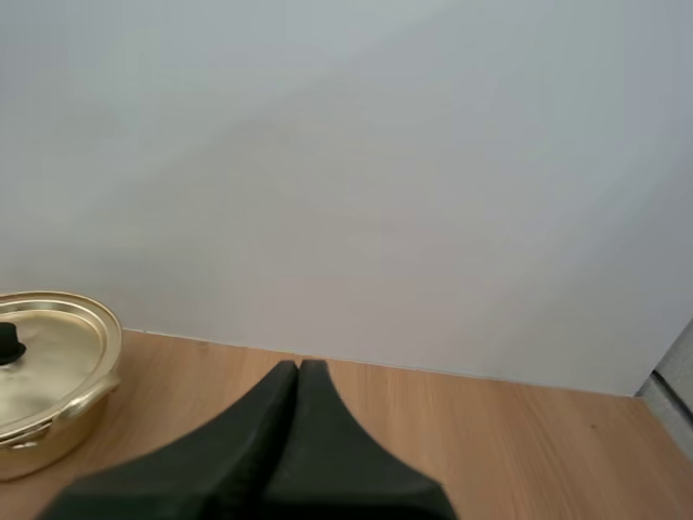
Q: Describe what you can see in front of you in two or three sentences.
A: A gold-coloured metal pot with a lid and a black knob sits at the left edge of the view on a wood-grain surface. Behind it is a plain, pale wall, and a bit of grey material shows at the far right. The dark tips of my gripper point into the scene from the bottom, with nothing visible between them.
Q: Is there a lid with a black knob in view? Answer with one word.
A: Yes
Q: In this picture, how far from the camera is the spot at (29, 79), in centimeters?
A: about 34.1 cm
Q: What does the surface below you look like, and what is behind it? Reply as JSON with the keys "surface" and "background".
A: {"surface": "light brown wood-grain surface", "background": "plain pale wall"}
